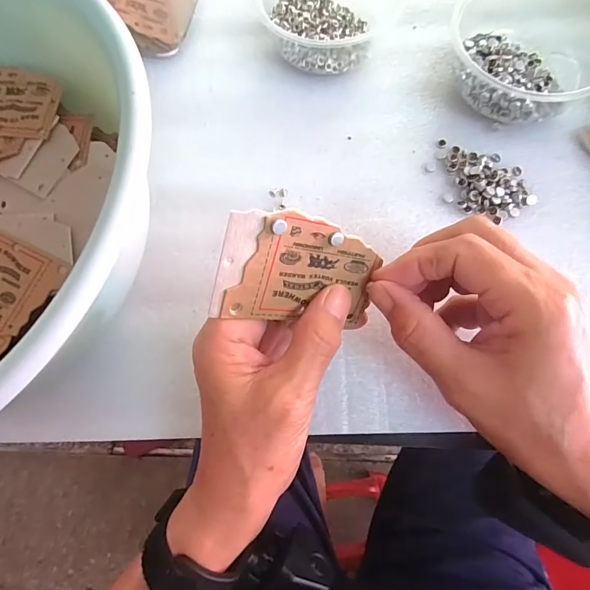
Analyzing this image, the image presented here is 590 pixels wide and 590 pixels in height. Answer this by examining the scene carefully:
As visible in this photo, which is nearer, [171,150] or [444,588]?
[171,150]

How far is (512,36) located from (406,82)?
96mm

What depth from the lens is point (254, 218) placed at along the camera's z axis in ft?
0.552

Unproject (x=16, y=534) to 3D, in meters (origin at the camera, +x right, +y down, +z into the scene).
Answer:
(-0.651, 0.561, 0.911)

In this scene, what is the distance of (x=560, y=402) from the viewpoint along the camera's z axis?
0.517ft

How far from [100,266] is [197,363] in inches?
2.44

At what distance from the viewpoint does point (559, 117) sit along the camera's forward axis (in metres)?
0.288

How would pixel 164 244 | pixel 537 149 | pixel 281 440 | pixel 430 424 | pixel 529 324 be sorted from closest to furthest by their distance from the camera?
1. pixel 529 324
2. pixel 281 440
3. pixel 430 424
4. pixel 164 244
5. pixel 537 149

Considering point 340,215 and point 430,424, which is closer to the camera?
point 430,424

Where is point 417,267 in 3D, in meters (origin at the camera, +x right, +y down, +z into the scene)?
(0.058, -0.013, 0.185)

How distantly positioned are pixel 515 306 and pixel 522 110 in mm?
176

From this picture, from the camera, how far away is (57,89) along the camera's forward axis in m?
0.266

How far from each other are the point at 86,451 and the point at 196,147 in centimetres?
95.1

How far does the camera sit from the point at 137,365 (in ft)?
0.836

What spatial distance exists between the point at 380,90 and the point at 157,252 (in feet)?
0.684

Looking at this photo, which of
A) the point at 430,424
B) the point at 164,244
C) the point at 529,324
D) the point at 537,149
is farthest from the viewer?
the point at 537,149

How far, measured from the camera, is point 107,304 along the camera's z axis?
0.217 metres

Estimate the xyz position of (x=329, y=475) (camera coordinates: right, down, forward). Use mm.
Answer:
(81, 419, 905)

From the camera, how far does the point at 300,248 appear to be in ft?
0.601

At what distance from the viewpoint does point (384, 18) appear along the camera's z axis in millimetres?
324

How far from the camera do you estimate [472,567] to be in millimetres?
400

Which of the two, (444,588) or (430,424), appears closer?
(430,424)

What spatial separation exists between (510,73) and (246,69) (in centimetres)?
19.6
